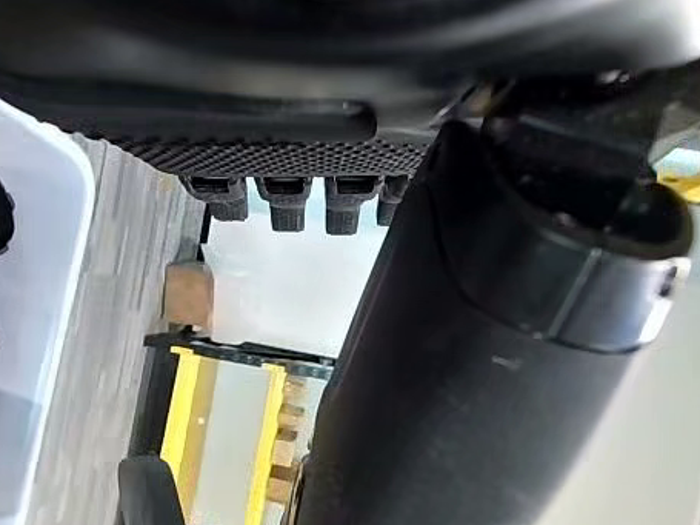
Q1. Depth reading at pixel [394, 127]? Use mm.
A1. 67

Q2. Please report the distance between the lens and pixel [637, 327]. Use mm.
A2. 63

Q3. What's the z-distance of pixel [542, 185] from the camera? Use mm.
A3. 60

Q4. Can you tell me which is farther away, pixel [433, 502] or pixel [582, 50]?
A4. pixel [433, 502]

Q5. Are the camera and pixel [423, 213] separated by more than 55 mm?
A5. yes

